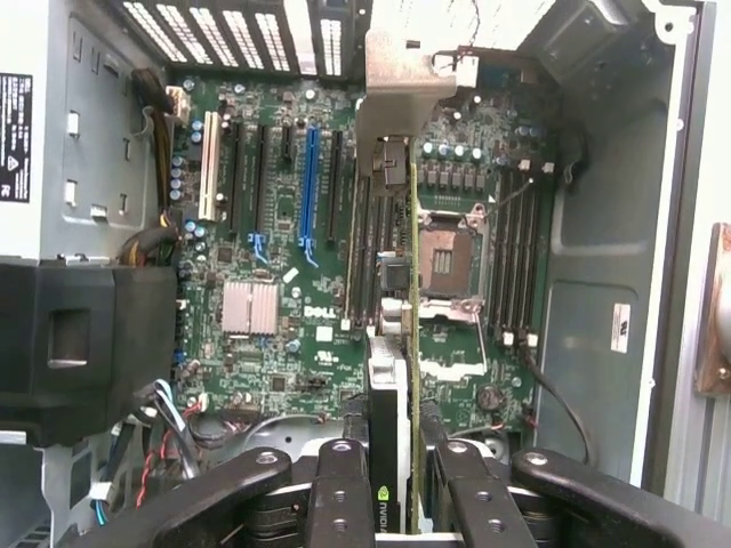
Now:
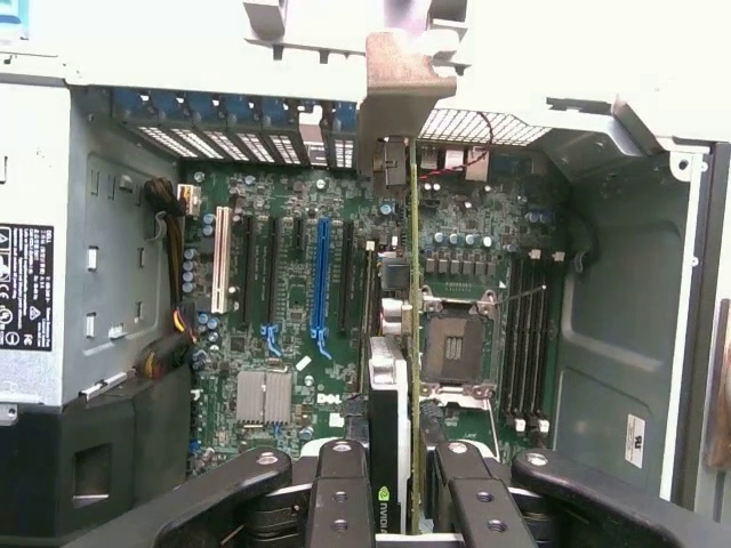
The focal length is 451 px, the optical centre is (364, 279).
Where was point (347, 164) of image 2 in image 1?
[337, 72]
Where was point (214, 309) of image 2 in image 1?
[201, 216]
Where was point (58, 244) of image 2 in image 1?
[37, 94]
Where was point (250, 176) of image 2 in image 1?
[240, 85]
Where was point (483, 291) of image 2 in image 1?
[472, 205]
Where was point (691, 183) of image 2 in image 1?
[676, 46]
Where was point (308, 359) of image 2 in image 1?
[296, 270]
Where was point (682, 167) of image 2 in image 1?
[668, 29]
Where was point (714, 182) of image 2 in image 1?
[700, 43]
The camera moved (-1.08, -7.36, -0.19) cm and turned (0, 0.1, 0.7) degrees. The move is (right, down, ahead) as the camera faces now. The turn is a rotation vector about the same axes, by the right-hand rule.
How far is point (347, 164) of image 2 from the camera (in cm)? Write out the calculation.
Match in image 1: (337, 72)
Lens distortion: small
Corrected for the turn = (337, 72) rotated by (0, -0.1, -0.7) degrees = (334, 72)
Parallax in y = 72 - 164 = -92 px
Pixels from centre = 72 - 279 = -207 px
Depth = (focal length * move down - pixels from centre * move ahead) / parallax = (451 * (-7.36) - (-207) * (-0.19)) / (-92) = (-3319.36 - 39.33) / (-92) = -3358.69 / (-92) = 36.5 cm
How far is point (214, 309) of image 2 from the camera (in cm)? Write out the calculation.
Match in image 1: (201, 216)
Lens distortion: small
Corrected for the turn = (201, 216) rotated by (0, -0.1, -0.7) degrees = (199, 218)
Parallax in y = 218 - 309 = -91 px
Pixels from centre = 218 - 279 = -61 px
Depth = (focal length * move down - pixels from centre * move ahead) / parallax = (451 * (-7.36) - (-61) * (-0.19)) / (-91) = (-3319.36 - 11.59) / (-91) = -3330.95 / (-91) = 36.6 cm
